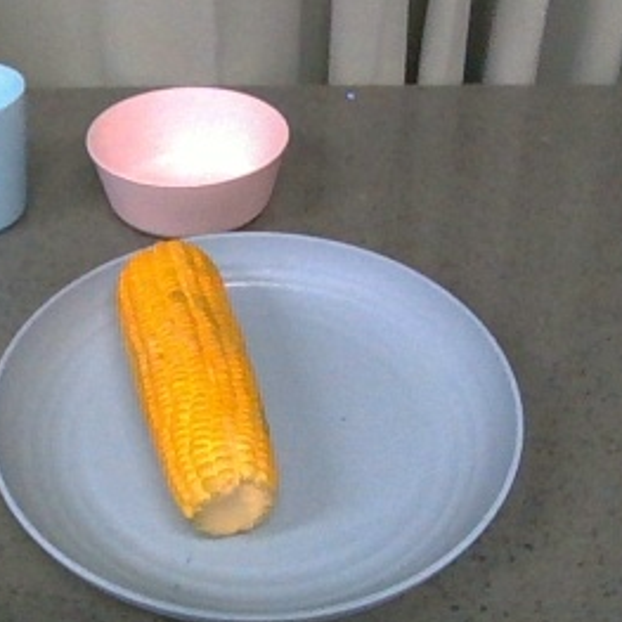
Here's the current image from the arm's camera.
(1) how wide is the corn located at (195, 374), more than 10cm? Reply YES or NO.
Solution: NO
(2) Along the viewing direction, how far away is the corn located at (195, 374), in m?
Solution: 0.373m
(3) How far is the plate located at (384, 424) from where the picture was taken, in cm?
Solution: 40.9cm
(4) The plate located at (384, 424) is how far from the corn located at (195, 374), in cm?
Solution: 9.2cm
